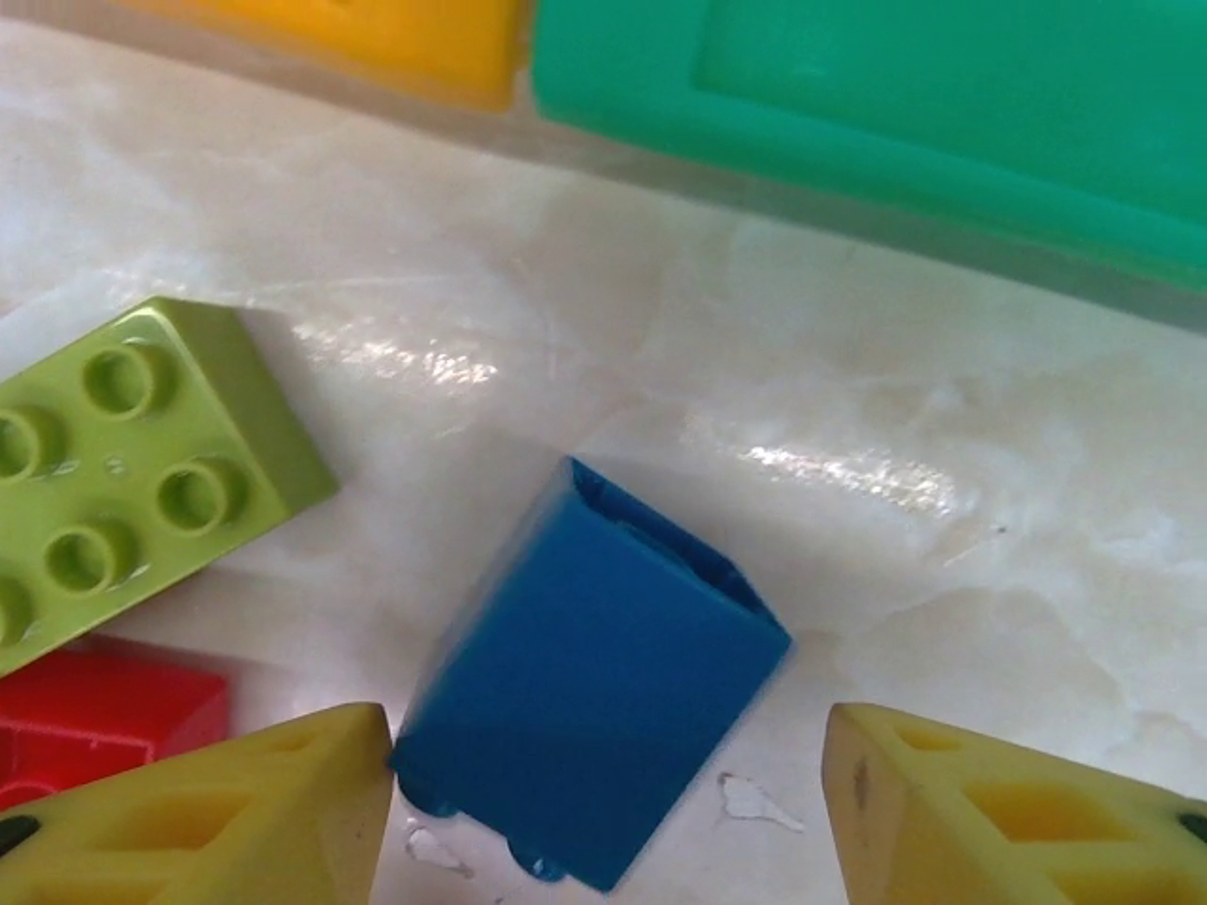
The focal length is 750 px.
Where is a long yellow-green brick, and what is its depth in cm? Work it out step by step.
Location: (132, 472)
Endpoints: (47, 359), (171, 583)
Span in the image = sqrt((171 - 47)^2 + (583 - 359)^2) = 256 px
Actual span ≈ 3.1 cm
Depth = focal length * actual span / span in the image = 750 * 3.1 / 256 = 9.1 cm
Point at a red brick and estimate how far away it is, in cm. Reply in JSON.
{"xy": [106, 707], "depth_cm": 9.8}
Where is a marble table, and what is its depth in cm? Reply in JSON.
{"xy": [889, 472], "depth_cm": 11.4}
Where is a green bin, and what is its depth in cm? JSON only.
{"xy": [906, 114], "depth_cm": 7.5}
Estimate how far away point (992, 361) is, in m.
0.11
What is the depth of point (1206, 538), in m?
0.12
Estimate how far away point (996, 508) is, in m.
0.12
